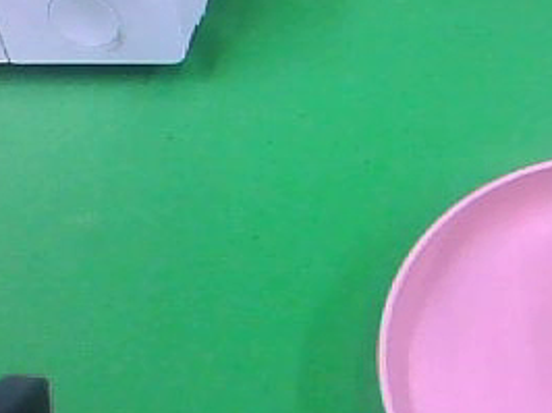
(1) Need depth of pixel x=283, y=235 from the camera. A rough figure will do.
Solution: Approx. 18 in.
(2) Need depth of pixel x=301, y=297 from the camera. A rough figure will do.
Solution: Approx. 17 in.
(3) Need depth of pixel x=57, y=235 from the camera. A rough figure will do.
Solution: Approx. 19 in.
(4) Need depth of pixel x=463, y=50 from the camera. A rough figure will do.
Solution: Approx. 21 in.
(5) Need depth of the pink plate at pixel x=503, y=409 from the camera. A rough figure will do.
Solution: Approx. 15 in.
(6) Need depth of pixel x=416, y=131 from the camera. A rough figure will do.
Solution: Approx. 20 in.
